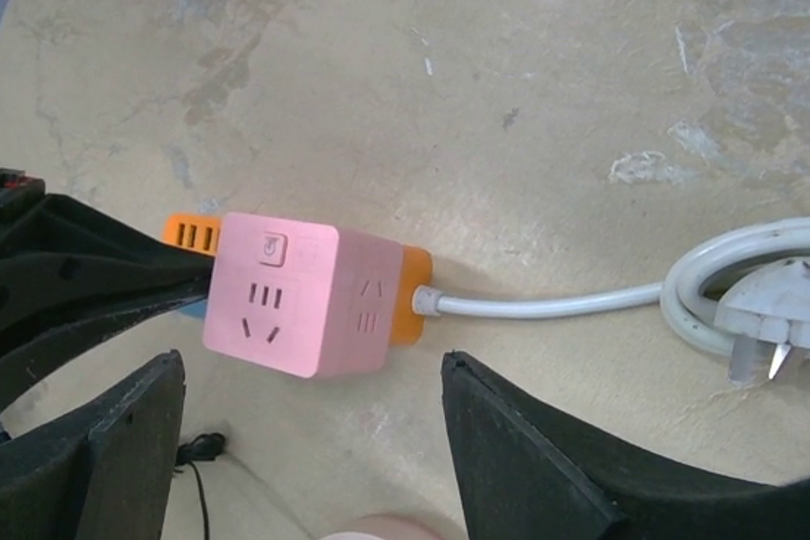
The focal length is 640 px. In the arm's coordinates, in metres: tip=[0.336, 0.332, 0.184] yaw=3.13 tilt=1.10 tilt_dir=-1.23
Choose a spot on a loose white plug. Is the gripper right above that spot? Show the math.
Loose white plug: pixel (803, 301)
Spot straight below the gripper: (524, 365)
Error right in the picture ≈ 0.102 m
Error up in the picture ≈ 0.020 m
Picture right, in the arm's axes = (cos(yaw), sin(yaw)) = (cos(3.13), sin(3.13)) = (-1.000, 0.012)
Picture up, in the arm's axes = (-sin(yaw), cos(yaw)) = (-0.012, -1.000)
Move = error right * picture right + error up * picture up = 0.102 * (-1.000, 0.012) + 0.020 * (-0.012, -1.000) = (-0.102, -0.019) m
Goal = tip + move = (0.336, 0.332) + (-0.102, -0.019) = (0.234, 0.313) m
Length of the move = sqrt((-0.102)^2 + (-0.019)^2) = 0.104 m
Lined up (within 0.02 m)? 0.104 >= 0.02, so no
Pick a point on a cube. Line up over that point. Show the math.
Cube: pixel (304, 291)
Spot straight below the gripper: (524, 365)
Error right in the picture ≈ -0.055 m
Error up in the picture ≈ 0.028 m
Picture right, in the arm's axes = (cos(yaw), sin(yaw)) = (cos(3.13), sin(3.13)) = (-1.000, 0.012)
Picture up, in the arm's axes = (-sin(yaw), cos(yaw)) = (-0.012, -1.000)
Move = error right * picture right + error up * picture up = -0.055 * (-1.000, 0.012) + 0.028 * (-0.012, -1.000) = (0.055, -0.029) m
Goal = tip + move = (0.336, 0.332) + (0.055, -0.029) = (0.391, 0.303) m
Length of the move = sqrt(0.055^2 + (-0.029)^2) = 0.062 m
Lined up to begin with (within 0.02 m)? 0.062 >= 0.02, so no
